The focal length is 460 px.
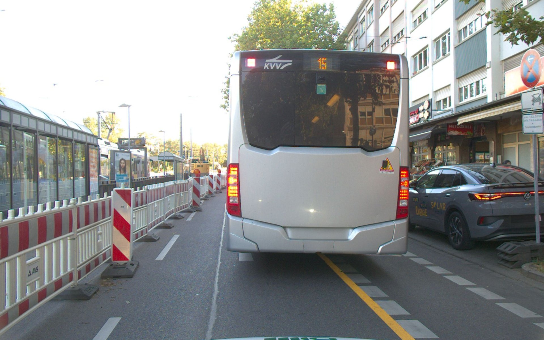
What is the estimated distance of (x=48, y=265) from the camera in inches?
183

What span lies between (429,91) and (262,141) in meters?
22.9

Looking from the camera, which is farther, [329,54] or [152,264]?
[152,264]

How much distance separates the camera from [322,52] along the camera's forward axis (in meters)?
6.21

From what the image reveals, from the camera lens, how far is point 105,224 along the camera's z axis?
6694 mm

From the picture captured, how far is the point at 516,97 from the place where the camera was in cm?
1448

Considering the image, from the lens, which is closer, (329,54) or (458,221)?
(329,54)

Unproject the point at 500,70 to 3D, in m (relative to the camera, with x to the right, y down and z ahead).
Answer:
(9.34, -3.85, 19.10)

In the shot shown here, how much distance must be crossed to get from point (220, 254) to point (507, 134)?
1547 centimetres

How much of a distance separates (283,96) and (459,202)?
15.3 ft

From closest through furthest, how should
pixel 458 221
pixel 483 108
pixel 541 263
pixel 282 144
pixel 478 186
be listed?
pixel 282 144, pixel 541 263, pixel 478 186, pixel 458 221, pixel 483 108

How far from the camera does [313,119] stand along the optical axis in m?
6.11

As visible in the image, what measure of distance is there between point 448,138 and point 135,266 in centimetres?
2089

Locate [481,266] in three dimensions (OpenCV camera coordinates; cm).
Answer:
(341, 157, 760)

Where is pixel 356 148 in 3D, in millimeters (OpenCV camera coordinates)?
(1063, -239, 6122)

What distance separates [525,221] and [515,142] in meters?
11.8

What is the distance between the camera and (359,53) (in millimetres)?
6147

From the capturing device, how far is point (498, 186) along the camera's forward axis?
819 cm

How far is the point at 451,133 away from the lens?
66.6 ft

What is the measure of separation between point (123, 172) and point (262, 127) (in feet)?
57.7

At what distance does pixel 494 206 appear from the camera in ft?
26.7

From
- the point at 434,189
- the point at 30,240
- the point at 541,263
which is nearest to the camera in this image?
the point at 30,240

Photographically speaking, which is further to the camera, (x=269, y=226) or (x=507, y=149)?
(x=507, y=149)
